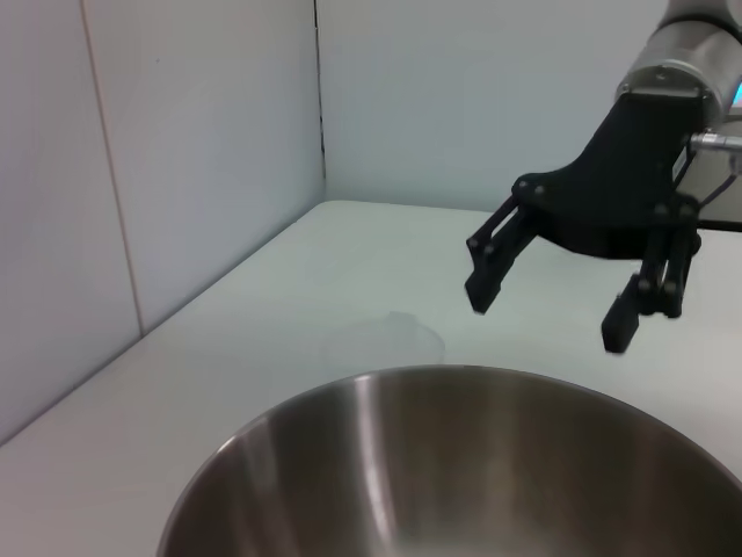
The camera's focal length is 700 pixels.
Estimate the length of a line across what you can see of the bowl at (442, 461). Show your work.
True span ~ 19.4 cm
Edge pixels: (208, 461), (715, 461)
Span in the image = 715 - 208 = 507 px
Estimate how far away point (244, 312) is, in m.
0.593
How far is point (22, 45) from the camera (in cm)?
41.3
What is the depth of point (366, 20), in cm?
76.2
